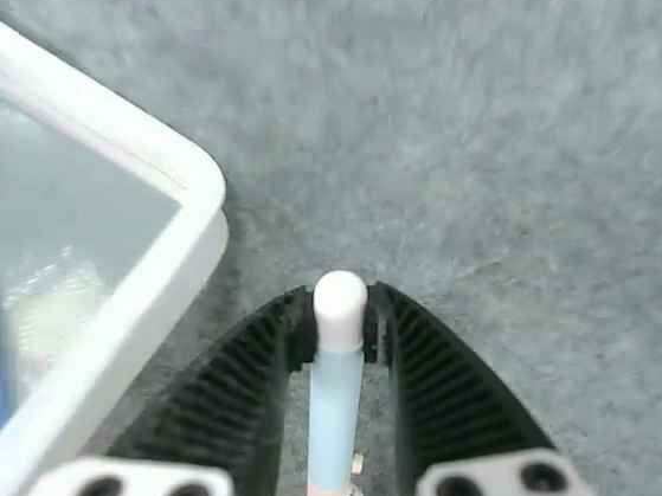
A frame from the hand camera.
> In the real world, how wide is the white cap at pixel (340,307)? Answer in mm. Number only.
12
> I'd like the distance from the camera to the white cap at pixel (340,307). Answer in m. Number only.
0.124
